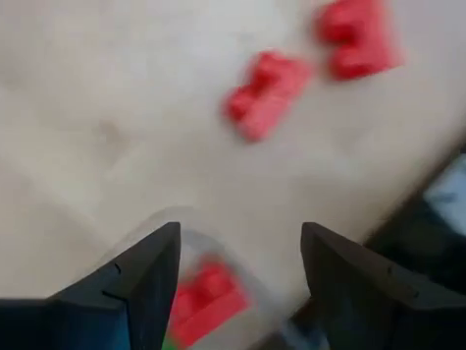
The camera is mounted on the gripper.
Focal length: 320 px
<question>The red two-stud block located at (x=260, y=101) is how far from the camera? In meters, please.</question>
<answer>0.228</answer>
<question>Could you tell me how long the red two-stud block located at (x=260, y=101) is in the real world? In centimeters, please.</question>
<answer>6.3</answer>
